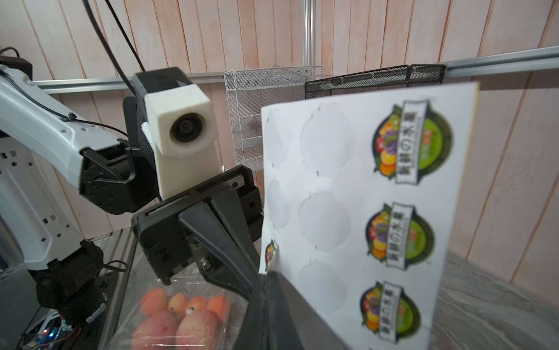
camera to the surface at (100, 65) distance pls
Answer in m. 0.552
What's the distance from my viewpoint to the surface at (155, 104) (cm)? 10.0
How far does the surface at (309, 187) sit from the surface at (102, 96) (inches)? 28.6
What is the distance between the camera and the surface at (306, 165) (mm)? 87
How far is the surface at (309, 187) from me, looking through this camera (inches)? 3.5
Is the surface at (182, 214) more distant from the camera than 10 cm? Yep
